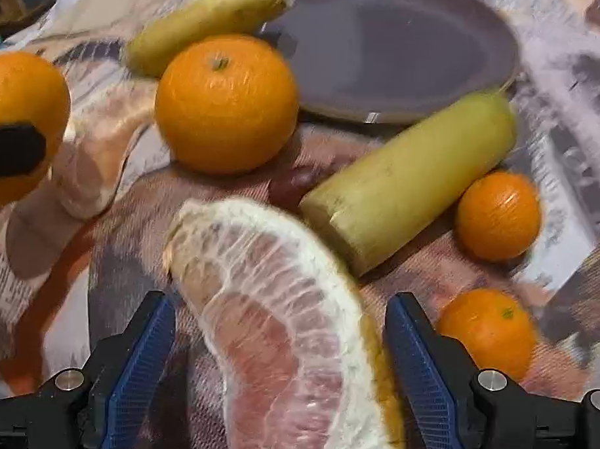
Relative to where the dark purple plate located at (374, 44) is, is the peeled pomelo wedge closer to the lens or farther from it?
Closer.
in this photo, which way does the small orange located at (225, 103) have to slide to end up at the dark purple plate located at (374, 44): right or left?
Right.
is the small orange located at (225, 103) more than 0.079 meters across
No.
